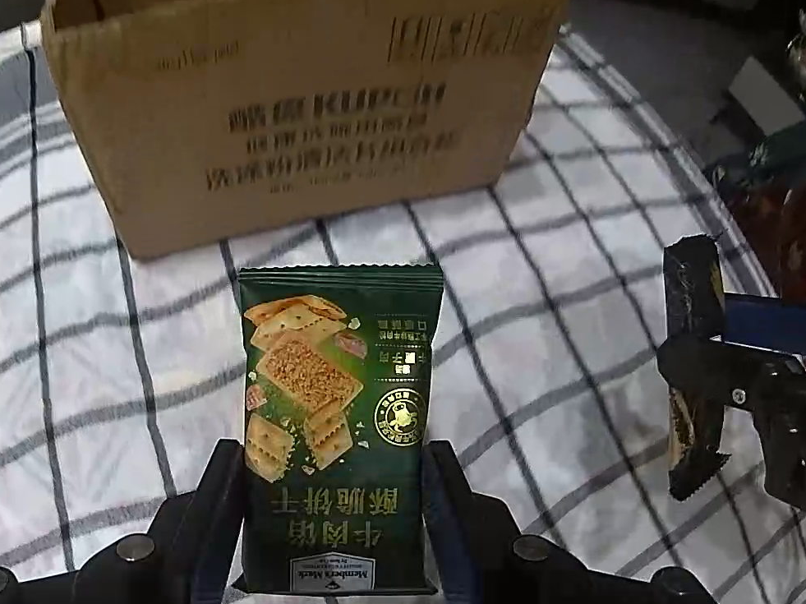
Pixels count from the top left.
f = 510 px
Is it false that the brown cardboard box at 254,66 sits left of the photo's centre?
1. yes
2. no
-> 2
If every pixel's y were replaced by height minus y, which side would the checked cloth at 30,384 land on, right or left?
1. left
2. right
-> 1
